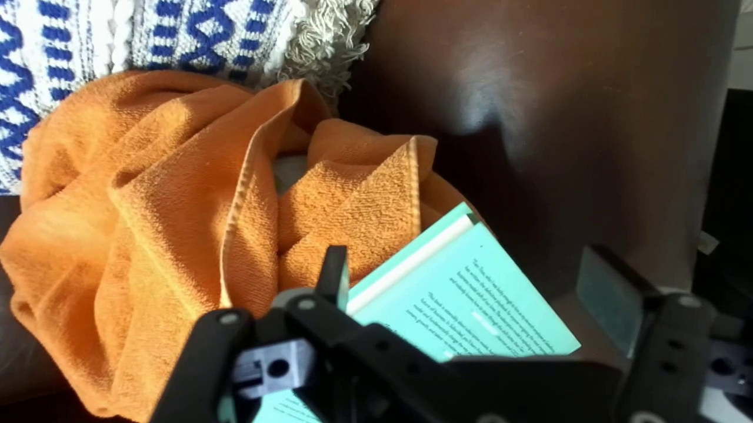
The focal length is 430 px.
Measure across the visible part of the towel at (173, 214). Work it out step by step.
True size ≈ 38.2 cm
Edge pixels: (17, 318), (329, 111)
Size in the image = √((329 − 17)² + (318 − 111)²) = 374 px
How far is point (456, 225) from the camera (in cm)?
25.1
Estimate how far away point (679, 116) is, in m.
0.353
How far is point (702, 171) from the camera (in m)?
0.375
